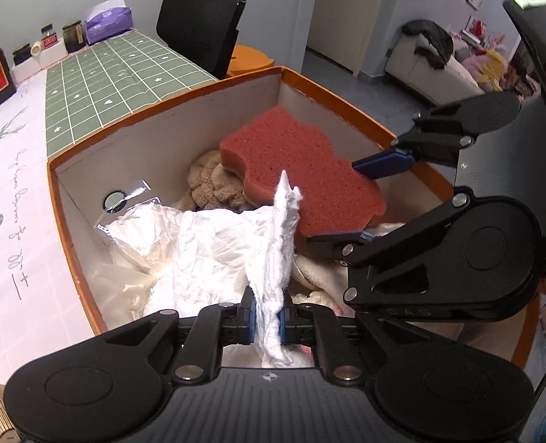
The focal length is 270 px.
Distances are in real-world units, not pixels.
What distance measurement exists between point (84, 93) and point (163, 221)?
0.424m

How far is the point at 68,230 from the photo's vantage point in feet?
0.369

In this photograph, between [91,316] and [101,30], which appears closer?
[91,316]

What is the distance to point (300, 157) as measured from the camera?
0.189m

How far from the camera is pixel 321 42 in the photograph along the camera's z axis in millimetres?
2131

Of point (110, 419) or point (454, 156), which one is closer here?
point (110, 419)

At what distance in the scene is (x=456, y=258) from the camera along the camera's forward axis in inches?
3.19

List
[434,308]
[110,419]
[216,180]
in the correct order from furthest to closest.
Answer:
[216,180], [434,308], [110,419]

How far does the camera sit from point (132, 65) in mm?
432

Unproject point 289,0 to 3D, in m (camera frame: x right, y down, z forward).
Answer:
(0.081, -1.040, 0.945)

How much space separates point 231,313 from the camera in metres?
0.107

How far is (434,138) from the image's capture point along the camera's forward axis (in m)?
0.131

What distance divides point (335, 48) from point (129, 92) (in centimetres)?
232.8

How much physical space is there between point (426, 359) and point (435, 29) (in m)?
2.698

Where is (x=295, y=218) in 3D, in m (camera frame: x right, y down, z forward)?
(0.013, -0.002, 0.148)

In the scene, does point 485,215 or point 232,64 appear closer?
point 485,215

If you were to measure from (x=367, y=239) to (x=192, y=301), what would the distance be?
0.101m

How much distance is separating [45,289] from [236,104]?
0.256m

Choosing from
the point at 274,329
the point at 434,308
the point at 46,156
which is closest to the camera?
the point at 434,308

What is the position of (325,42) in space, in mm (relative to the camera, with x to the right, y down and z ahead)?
(496, -1695, 2100)

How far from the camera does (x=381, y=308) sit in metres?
0.103

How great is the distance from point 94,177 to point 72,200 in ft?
0.079

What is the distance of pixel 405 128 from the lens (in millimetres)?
1726
